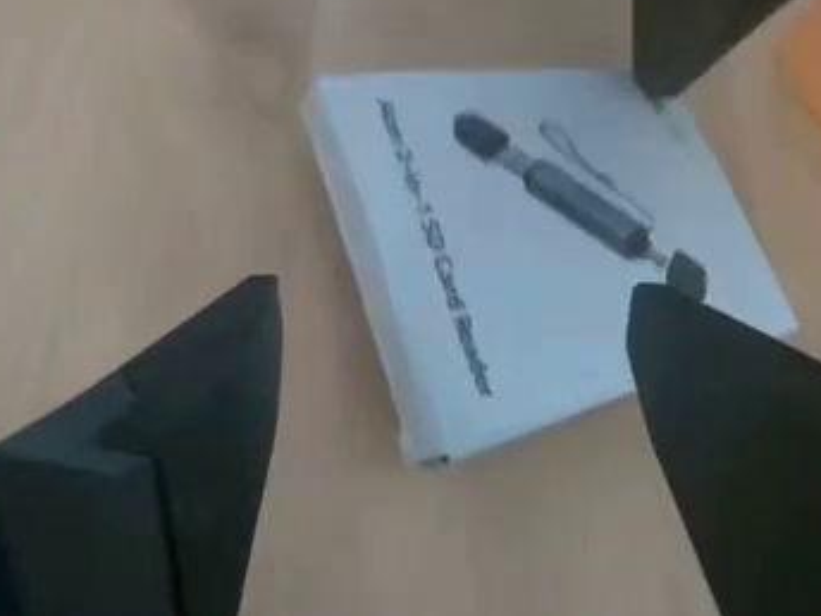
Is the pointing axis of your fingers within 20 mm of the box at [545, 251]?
nope
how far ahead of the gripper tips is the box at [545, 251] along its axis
approx. 2.7 in
